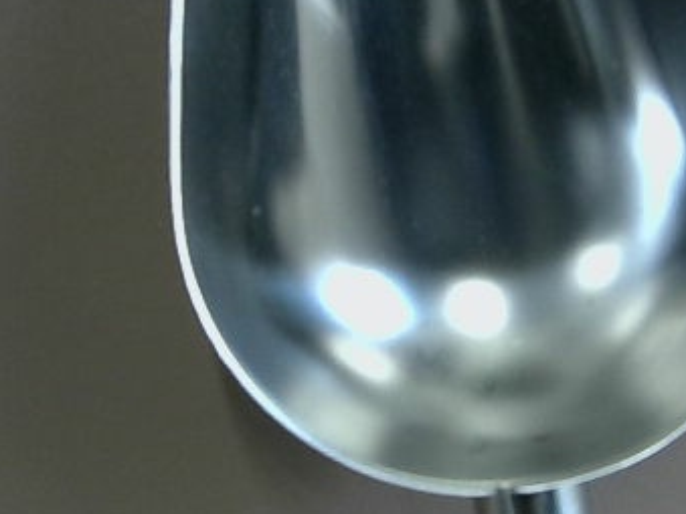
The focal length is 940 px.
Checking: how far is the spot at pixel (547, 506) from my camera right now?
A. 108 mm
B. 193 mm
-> B
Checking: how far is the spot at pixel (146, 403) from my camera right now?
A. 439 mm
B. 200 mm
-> B
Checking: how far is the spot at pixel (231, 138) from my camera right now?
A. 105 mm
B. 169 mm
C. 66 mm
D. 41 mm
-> B
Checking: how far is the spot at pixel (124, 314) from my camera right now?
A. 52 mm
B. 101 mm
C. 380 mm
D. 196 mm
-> D
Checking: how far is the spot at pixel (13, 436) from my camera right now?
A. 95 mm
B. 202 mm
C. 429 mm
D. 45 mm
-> B
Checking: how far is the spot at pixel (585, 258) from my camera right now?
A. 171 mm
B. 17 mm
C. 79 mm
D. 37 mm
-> A
